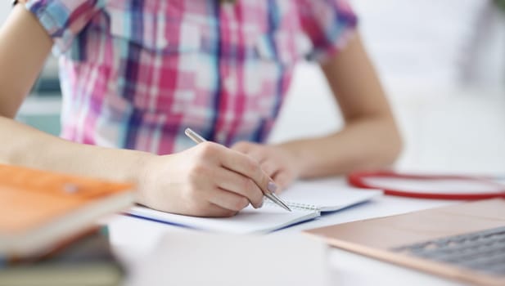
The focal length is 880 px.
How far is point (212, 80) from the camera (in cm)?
121.7
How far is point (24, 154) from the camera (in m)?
0.931
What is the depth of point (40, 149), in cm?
93.4
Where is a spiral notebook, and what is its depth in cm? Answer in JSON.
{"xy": [272, 213], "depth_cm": 89.8}
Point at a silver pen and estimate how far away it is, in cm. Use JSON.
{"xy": [266, 194], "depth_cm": 89.5}
